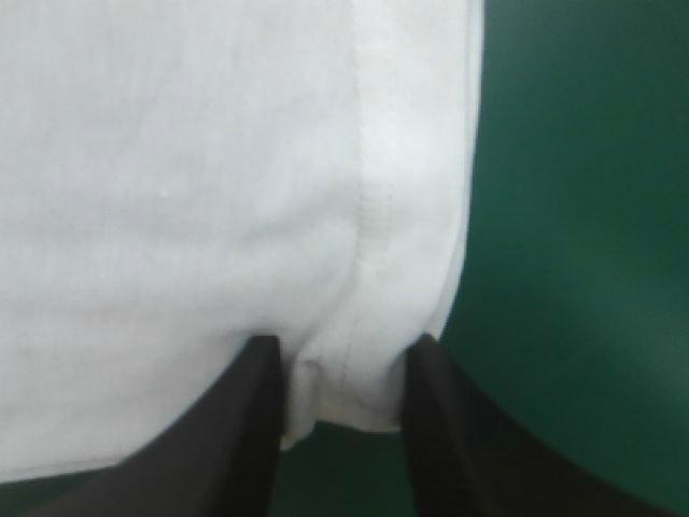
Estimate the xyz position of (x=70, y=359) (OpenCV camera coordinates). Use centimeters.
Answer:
(-5.5, 2.6, 11.0)

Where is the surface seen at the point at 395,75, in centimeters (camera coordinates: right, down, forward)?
(1.0, -2.9, 9.9)

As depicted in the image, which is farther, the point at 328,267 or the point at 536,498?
the point at 328,267

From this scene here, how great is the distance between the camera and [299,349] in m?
0.115

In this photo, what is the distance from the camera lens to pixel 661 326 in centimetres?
12.5

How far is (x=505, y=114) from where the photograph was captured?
100 millimetres

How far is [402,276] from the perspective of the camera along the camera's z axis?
110 mm

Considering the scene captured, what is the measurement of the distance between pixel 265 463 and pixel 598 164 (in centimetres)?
8.7

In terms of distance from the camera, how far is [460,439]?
7.6cm

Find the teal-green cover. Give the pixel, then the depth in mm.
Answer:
[581, 215], 111 mm

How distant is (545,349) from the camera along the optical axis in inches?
4.84

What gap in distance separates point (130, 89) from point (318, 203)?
3.9cm

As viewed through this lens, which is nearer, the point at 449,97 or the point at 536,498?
the point at 536,498

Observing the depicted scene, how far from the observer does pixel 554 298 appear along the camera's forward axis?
11.8 centimetres

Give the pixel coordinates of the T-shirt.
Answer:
[216,162]

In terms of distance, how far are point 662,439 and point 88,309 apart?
143mm

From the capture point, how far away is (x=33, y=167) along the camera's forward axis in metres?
0.097

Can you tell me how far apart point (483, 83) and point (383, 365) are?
0.199ft
